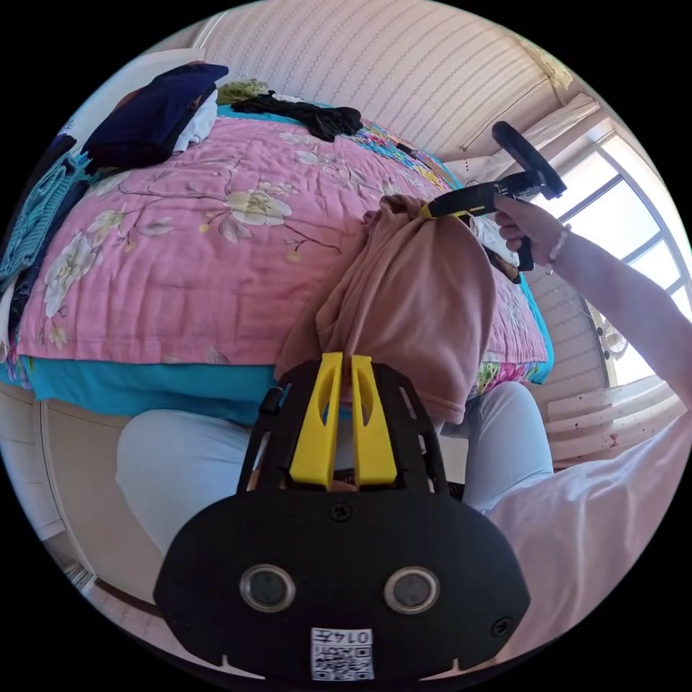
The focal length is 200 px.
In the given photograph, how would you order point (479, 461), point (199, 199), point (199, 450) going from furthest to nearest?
point (479, 461) → point (199, 199) → point (199, 450)

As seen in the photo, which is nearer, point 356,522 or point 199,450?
point 356,522

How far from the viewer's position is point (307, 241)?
270mm

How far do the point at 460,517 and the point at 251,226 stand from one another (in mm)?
341

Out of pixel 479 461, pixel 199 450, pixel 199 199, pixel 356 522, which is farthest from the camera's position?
pixel 479 461

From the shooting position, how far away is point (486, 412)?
0.464 meters

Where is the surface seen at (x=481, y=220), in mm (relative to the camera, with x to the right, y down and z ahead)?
(566, -565, 641)

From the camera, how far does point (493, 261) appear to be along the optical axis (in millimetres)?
679

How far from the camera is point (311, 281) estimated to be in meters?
0.252

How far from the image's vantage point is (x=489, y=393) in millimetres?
495

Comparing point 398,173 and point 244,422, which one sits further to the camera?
point 398,173

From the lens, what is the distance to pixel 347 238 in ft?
1.020

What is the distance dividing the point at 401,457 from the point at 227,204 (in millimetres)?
368

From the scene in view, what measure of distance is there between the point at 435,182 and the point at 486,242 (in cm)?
56.3

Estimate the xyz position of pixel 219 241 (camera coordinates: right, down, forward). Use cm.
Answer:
(-16.7, -14.5, 20.7)

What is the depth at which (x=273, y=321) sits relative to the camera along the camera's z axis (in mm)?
220

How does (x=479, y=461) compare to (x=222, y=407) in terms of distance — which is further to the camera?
(x=479, y=461)

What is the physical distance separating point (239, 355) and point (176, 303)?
94 millimetres

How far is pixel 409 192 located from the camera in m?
0.552

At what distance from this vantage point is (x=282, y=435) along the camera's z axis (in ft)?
0.235

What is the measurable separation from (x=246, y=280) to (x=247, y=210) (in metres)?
0.132

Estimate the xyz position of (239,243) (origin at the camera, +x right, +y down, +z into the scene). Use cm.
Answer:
(-14.2, -14.3, 21.9)

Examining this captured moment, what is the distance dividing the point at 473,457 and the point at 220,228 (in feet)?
2.196
